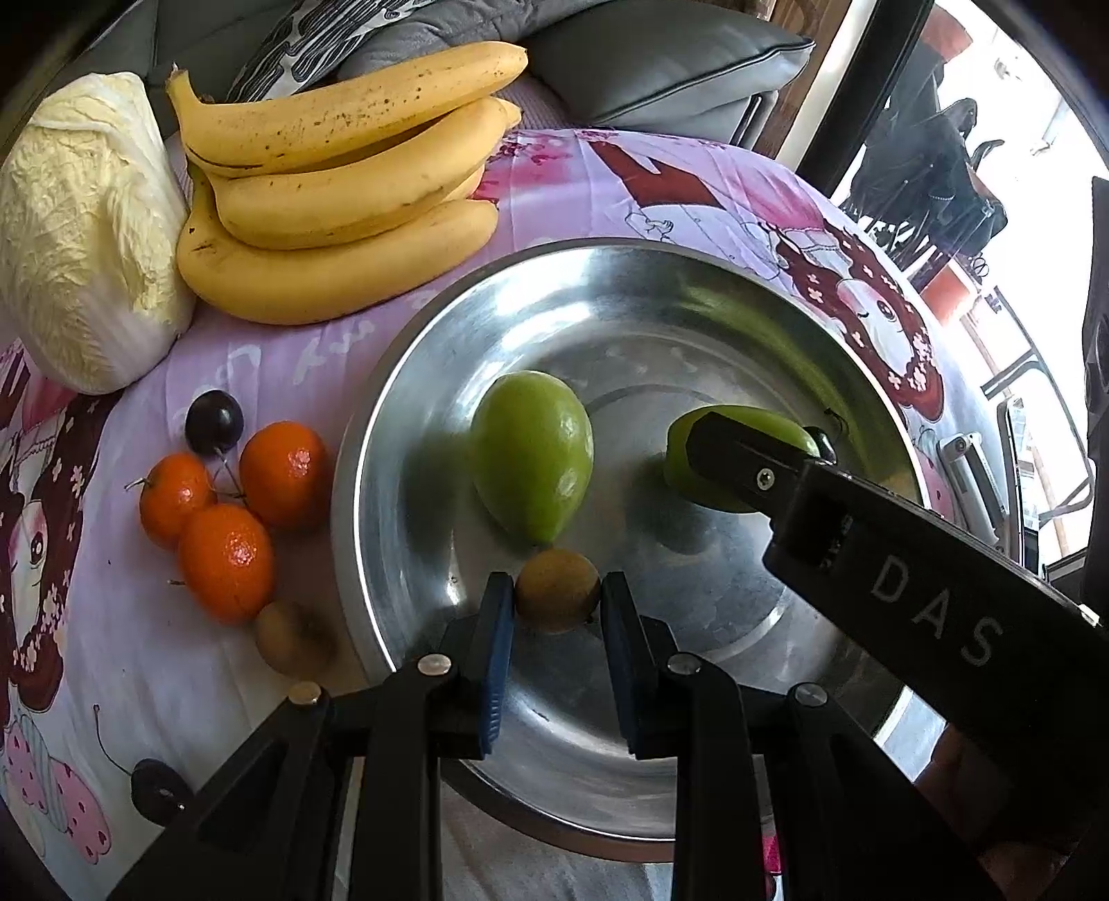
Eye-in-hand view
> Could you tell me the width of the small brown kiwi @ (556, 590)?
0.9 inches
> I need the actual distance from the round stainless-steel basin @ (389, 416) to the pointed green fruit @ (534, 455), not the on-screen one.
1.9 inches
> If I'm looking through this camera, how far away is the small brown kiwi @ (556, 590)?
4.5 inches
